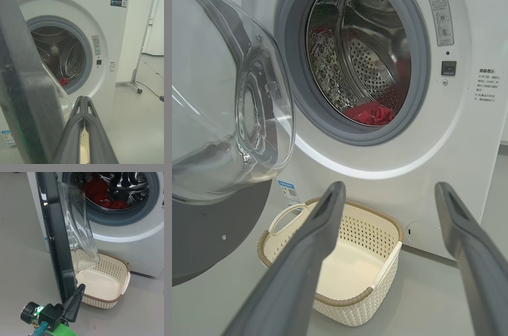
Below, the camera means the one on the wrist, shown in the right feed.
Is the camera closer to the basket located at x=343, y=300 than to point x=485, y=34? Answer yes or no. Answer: no
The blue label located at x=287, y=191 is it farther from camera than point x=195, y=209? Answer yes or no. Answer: yes
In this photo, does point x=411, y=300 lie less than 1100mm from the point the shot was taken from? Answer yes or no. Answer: yes
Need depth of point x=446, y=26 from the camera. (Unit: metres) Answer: 0.304m
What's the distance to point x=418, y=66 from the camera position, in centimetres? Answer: 34.4cm
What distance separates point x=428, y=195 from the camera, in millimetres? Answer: 434mm
